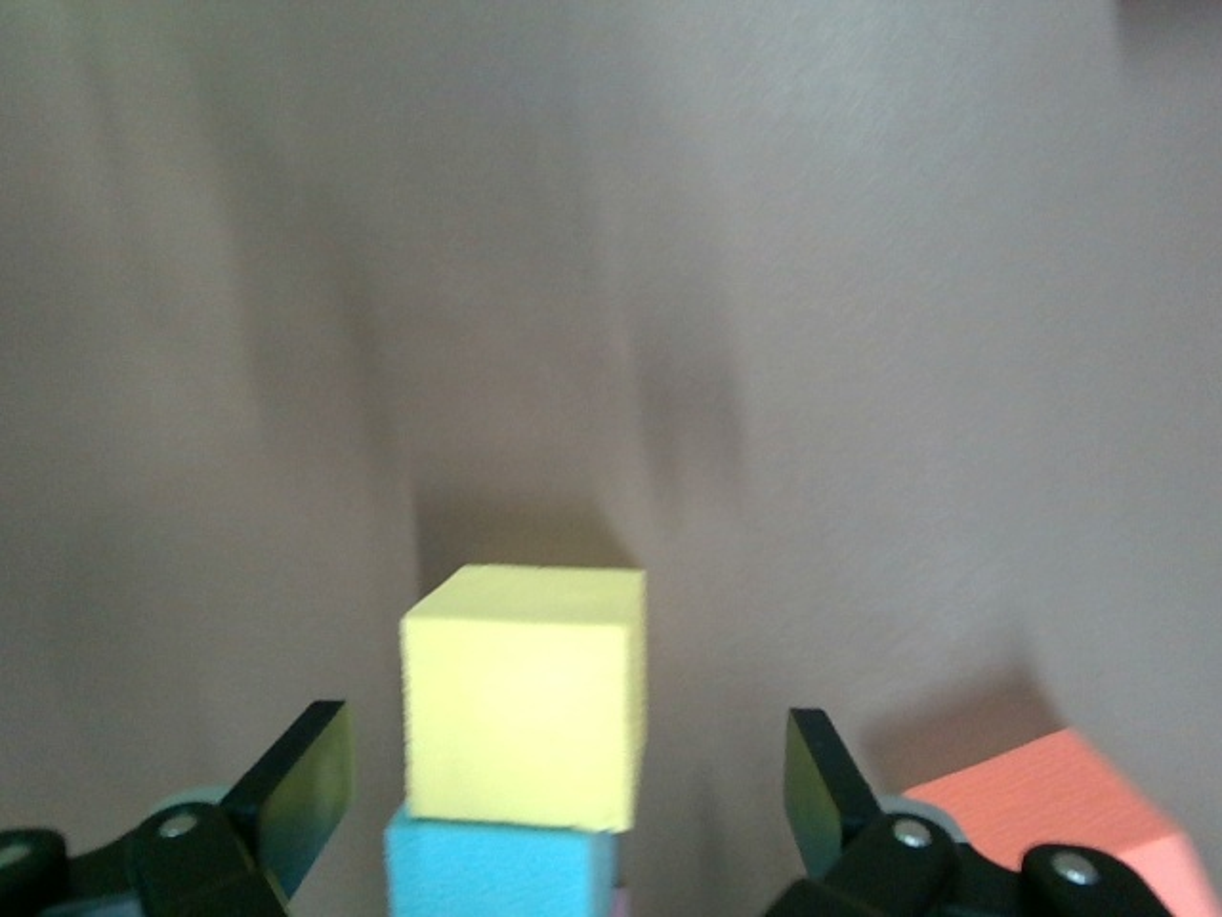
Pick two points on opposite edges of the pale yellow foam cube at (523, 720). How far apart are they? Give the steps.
Actual size: about 7.7 cm
Opposite edges: (523, 568), (523, 824)
Apparent size = 824 - 568 = 256 px
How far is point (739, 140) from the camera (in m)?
0.233
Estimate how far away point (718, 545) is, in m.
0.248
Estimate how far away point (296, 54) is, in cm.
24.7
